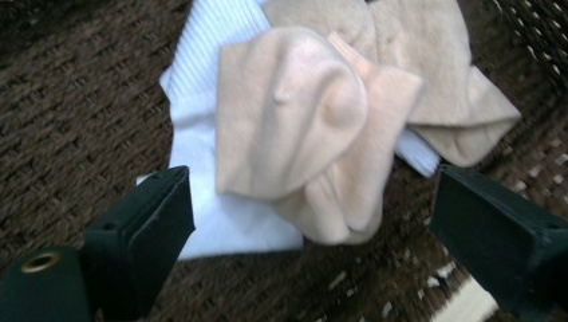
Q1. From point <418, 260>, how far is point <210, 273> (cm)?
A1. 11.8

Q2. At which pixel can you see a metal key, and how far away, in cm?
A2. Not in view

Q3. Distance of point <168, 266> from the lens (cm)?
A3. 7.9

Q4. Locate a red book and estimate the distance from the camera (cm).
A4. Not in this picture

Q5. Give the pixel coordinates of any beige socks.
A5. <315, 128>

